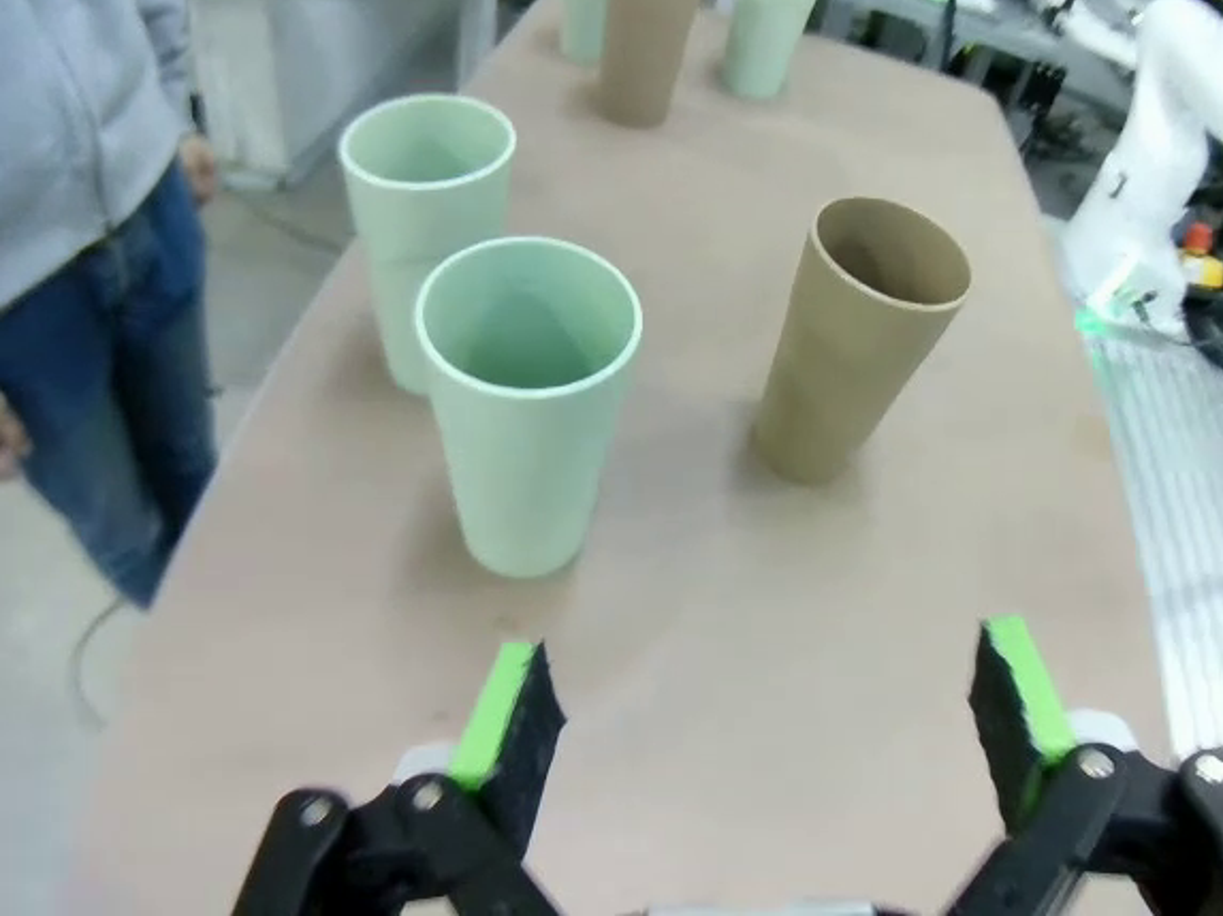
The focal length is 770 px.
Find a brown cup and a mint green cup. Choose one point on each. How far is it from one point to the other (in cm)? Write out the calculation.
Brown cup: at (869, 317), depth: about 34.6 cm
Mint green cup: at (528, 323), depth: about 34.5 cm
Offset across the image: about 15.6 cm
Depth offset = 34.6 - 34.5 = 0.1 cm
Total distance = sqrt(offset across the image^2 + depth offset^2) = sqrt(15.6^2 + 0.1^2) = 15.6 cm
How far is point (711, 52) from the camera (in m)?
0.83
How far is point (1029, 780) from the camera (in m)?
0.09
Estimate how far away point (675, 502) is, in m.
0.44
